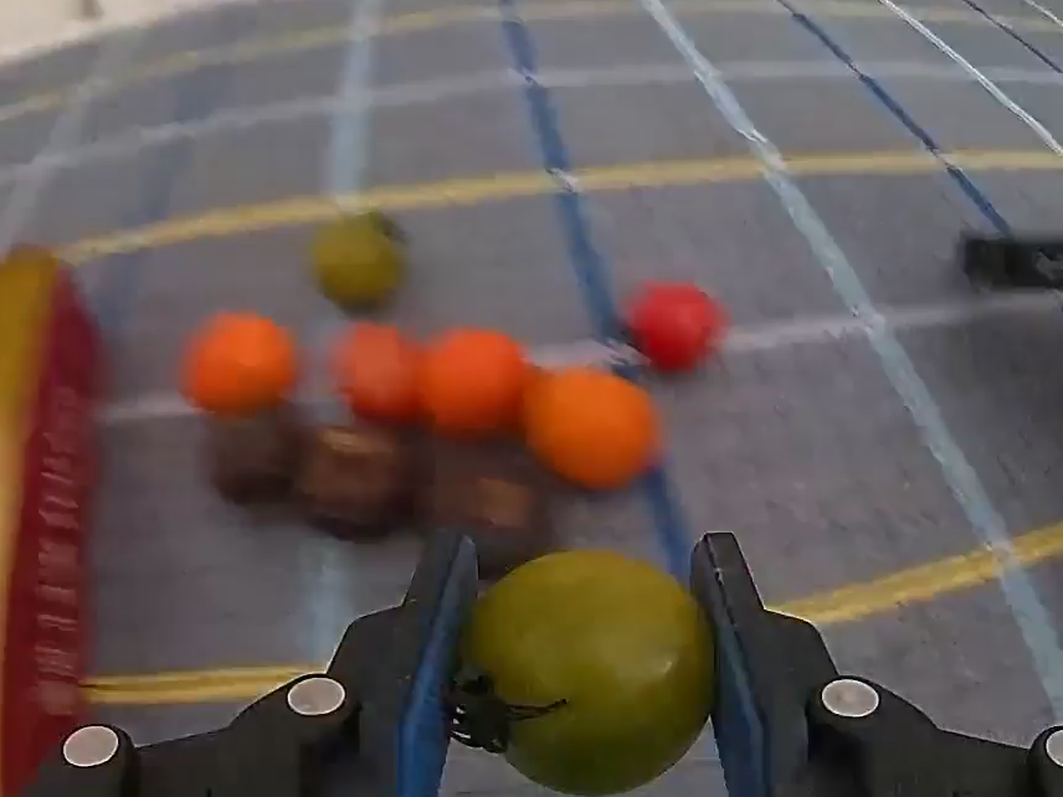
**Question:** Give me the width of the round orange fruit at (474, 371), please. Use centimeters. Just the number.
**Answer:** 3.2

**Question:** Judging by the image, how wide do you think the small red round fruit at (674, 322) is? Use centimeters. Just the number.
**Answer:** 3.2

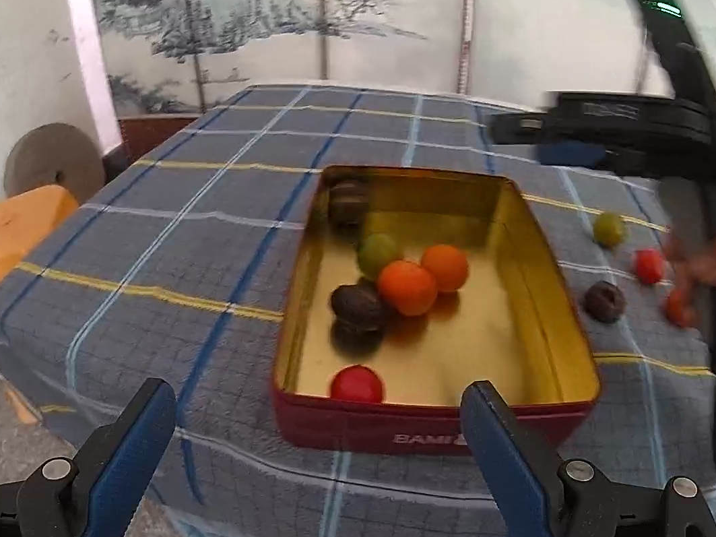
**Question:** Give me the width of the orange at (406, 283), please. Use centimeters. Just the number.
**Answer:** 4.0

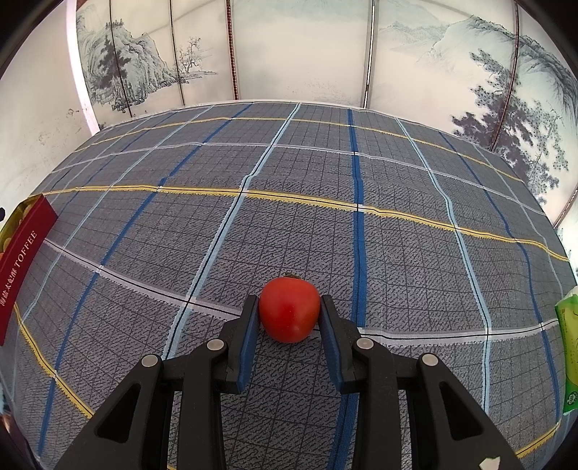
**Question:** Give me the width of the red tomato-like fruit, please. Use centimeters. Just the number.
**Answer:** 3.0

